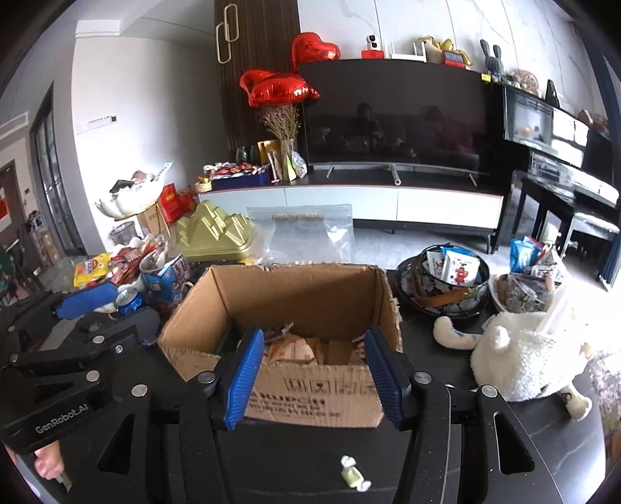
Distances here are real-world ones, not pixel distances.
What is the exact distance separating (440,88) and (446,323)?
56.16 inches

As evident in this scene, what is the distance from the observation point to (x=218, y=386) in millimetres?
75

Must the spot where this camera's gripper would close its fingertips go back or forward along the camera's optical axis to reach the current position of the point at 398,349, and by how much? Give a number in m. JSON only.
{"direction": "forward", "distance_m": 0.048}

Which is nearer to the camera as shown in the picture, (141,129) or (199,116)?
(141,129)

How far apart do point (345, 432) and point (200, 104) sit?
356.6 cm

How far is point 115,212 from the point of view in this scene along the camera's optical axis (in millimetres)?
380

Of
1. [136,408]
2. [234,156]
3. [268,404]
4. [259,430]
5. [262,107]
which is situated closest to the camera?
[136,408]

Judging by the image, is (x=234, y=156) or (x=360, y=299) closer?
(x=360, y=299)

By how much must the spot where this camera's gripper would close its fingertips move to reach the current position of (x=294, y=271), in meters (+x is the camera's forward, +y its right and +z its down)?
(0.167, -0.025, -0.030)

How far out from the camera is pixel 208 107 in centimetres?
254.3

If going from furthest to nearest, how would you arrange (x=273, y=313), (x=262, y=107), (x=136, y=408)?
(x=262, y=107) > (x=273, y=313) > (x=136, y=408)

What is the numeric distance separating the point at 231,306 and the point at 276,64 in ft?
5.364

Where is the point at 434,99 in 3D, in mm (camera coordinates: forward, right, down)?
(1034, 720, -1001)

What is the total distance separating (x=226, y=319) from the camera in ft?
1.139

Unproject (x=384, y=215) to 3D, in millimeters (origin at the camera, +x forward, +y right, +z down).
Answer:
(1268, 387, -285)

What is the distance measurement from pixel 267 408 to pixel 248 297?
157 mm

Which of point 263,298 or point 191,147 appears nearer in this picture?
point 263,298

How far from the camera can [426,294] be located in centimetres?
38.7

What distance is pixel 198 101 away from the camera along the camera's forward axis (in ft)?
7.660

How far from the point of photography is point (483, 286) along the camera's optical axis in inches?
13.28

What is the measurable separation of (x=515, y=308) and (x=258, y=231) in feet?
1.704

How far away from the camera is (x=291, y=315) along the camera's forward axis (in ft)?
1.098

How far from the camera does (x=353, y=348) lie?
1.114 feet

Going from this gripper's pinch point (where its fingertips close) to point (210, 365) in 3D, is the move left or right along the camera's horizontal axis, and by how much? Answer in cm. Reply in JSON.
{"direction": "left", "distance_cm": 9.4}

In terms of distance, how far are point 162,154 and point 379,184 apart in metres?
2.336

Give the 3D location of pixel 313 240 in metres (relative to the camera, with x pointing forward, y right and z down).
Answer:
(0.436, -0.001, -0.049)

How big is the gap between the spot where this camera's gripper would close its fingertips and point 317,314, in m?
0.201
